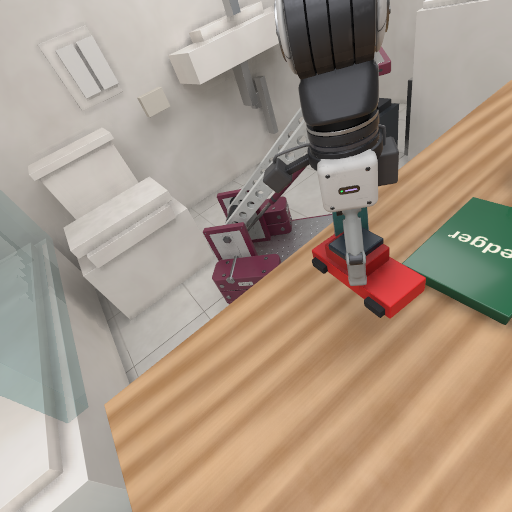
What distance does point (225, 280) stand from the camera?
1197mm

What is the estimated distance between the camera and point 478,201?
21.62 inches

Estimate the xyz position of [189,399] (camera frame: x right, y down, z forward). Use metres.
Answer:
(-0.108, 0.232, 0.471)

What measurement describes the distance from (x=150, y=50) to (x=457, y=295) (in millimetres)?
2195

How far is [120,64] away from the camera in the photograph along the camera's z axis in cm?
179.7

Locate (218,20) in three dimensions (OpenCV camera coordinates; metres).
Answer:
(-0.242, -1.521, 1.880)

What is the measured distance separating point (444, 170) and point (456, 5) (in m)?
1.252

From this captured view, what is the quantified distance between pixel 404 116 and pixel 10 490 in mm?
3151

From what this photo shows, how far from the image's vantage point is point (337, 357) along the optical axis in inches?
17.58

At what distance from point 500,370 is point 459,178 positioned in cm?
43.5

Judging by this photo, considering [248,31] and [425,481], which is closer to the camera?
[425,481]

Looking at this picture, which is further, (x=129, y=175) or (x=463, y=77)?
(x=129, y=175)

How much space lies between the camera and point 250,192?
107.9 centimetres

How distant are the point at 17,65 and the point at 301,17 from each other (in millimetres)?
2063

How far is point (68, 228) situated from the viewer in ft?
5.251

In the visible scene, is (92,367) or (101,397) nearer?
(101,397)

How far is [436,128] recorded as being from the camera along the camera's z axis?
173.4 cm

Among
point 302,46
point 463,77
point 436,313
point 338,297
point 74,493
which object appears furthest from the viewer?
point 463,77

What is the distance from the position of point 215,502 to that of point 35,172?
1.806 m

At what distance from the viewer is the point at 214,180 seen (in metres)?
2.517

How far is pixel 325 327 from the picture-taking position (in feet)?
1.599

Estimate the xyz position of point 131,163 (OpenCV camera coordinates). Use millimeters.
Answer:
(-889, -660, 2078)

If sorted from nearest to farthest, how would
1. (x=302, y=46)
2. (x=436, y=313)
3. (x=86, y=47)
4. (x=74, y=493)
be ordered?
1. (x=302, y=46)
2. (x=436, y=313)
3. (x=74, y=493)
4. (x=86, y=47)
